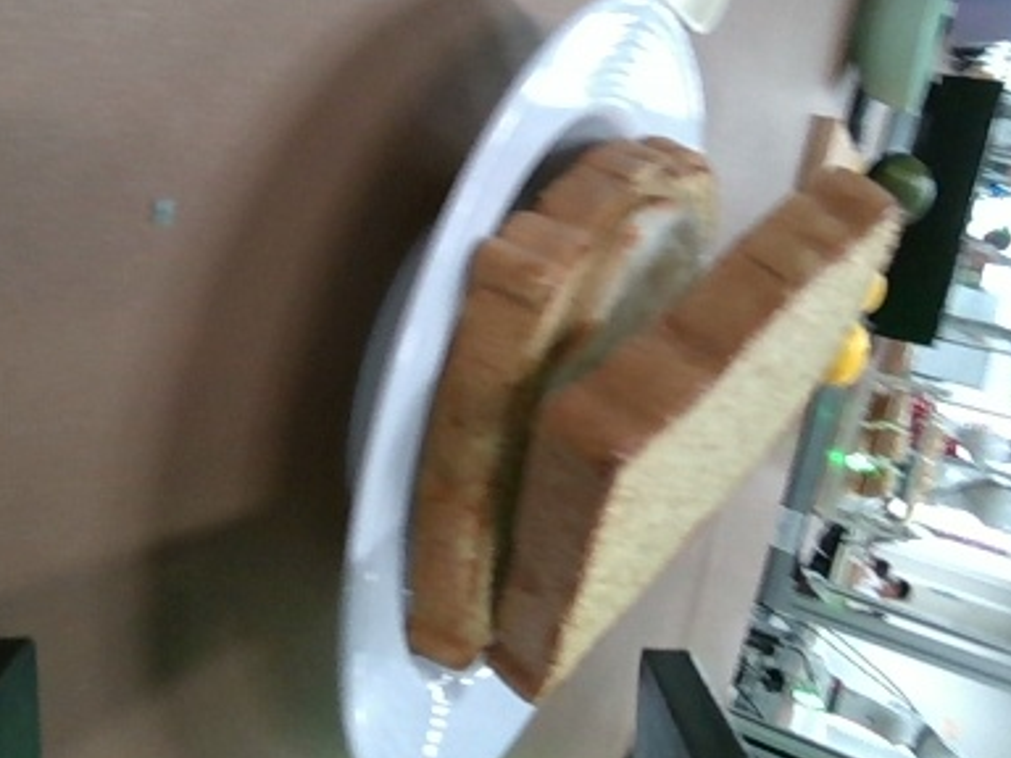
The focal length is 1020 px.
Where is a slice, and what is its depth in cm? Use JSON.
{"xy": [643, 446], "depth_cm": 19.8}
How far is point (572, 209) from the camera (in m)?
0.236
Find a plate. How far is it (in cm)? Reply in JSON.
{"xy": [427, 727], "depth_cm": 24.9}
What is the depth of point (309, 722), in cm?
26.4
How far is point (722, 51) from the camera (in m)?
0.472
